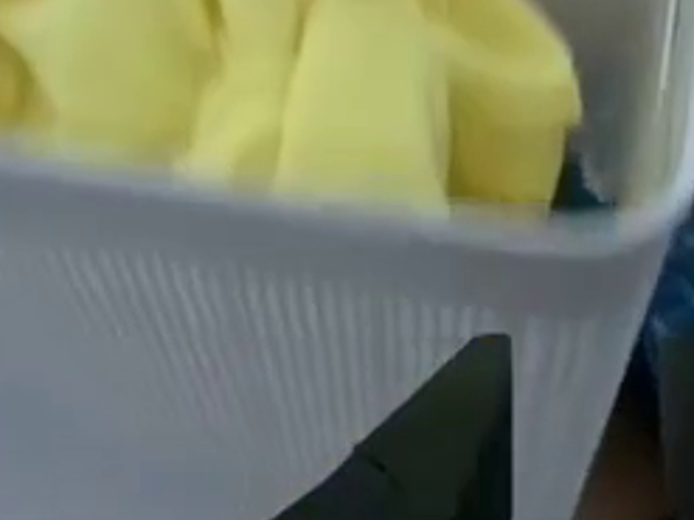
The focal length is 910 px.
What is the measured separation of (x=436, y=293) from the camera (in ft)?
0.479

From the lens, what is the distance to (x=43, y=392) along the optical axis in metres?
0.224

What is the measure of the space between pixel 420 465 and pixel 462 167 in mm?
212

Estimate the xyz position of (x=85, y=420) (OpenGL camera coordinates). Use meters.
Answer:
(-0.060, -0.038, -0.230)

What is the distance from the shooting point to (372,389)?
0.175 metres

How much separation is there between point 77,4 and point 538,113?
13.1cm

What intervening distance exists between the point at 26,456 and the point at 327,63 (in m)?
0.134

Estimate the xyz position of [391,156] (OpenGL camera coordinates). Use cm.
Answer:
(1.2, 2.7, -23.4)

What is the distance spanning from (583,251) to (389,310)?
36 millimetres

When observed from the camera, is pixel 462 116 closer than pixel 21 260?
No

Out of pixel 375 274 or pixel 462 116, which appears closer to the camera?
pixel 375 274

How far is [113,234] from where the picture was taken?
6.28 inches

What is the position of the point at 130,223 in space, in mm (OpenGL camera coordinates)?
(-34, 6, -156)

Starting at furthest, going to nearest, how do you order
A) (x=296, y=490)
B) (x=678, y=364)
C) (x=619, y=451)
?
(x=619, y=451)
(x=296, y=490)
(x=678, y=364)

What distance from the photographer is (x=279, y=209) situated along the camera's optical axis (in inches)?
5.63

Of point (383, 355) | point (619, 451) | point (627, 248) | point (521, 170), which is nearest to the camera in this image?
point (627, 248)

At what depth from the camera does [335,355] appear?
0.554 feet

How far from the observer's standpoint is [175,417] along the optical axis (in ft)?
0.694

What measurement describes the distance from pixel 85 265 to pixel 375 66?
0.330 ft

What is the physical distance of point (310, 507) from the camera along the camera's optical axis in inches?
2.69

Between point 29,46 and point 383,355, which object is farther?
point 29,46

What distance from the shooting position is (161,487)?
254 millimetres
